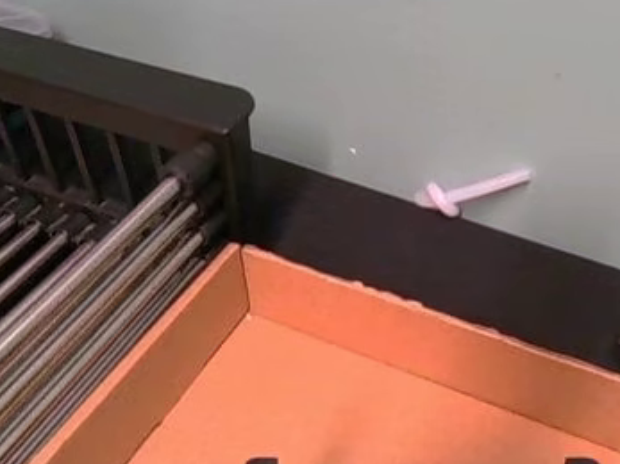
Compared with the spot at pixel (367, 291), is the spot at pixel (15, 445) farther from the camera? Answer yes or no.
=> No.
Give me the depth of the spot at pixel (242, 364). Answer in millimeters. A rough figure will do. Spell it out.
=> Two hundred ninety-nine millimetres.
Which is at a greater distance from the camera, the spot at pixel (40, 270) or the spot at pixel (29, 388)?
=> The spot at pixel (40, 270).
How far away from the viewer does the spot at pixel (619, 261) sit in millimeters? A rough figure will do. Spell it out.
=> Three hundred forty-one millimetres.
